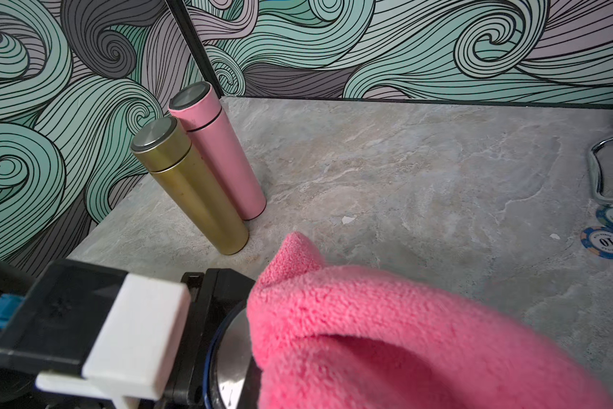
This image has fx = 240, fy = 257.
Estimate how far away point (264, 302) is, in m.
0.07
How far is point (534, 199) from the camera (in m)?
0.33
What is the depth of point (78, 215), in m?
0.62
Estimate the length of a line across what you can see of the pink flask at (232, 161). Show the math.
Real span ~ 22.4 cm
Edge pixels: (183, 88), (264, 208)
Span in pixels = sqrt((264 - 183)**2 + (208 - 88)**2) = 145 px
